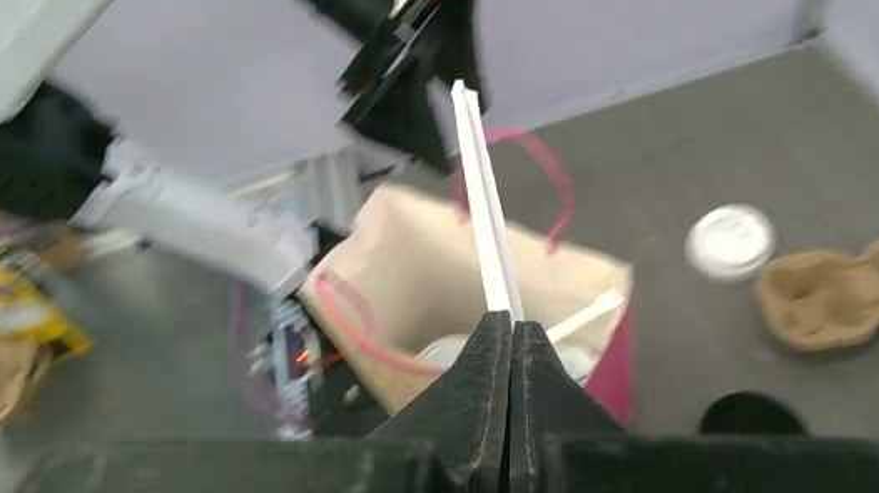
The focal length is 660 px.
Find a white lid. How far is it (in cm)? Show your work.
Location: (731, 241)
Edge pixels: (702, 272), (761, 212)
Span in the image = sqrt((761 - 702)**2 + (272 - 212)**2) = 84 px
Actual span ~ 9.7 cm
Distance = focal length * actual span / span in the image = 660 * 9.7 / 84 = 76.2 cm
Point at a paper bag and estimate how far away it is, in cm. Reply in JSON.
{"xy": [396, 288], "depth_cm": 53.3}
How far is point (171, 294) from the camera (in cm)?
83.1
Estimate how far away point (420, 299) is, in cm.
56.9
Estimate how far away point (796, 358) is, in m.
0.662
